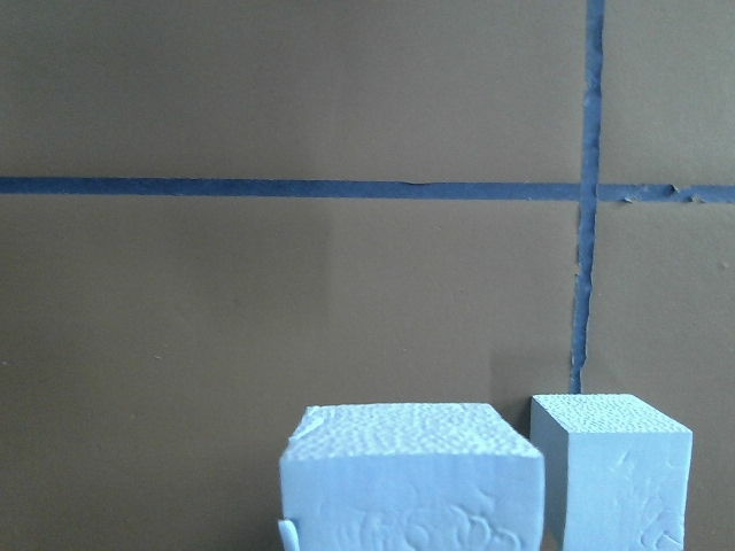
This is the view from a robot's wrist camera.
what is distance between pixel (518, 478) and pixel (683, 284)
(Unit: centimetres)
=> Roughly 21.1 centimetres.
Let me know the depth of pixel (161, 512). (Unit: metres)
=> Its depth is about 0.320 metres.
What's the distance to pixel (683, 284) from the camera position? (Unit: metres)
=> Estimated at 0.306 metres.
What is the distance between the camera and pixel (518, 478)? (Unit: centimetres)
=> I'd estimate 15.5 centimetres.
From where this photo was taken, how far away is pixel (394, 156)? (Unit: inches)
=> Somewhere near 11.9 inches.
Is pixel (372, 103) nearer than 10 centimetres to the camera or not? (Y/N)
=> N
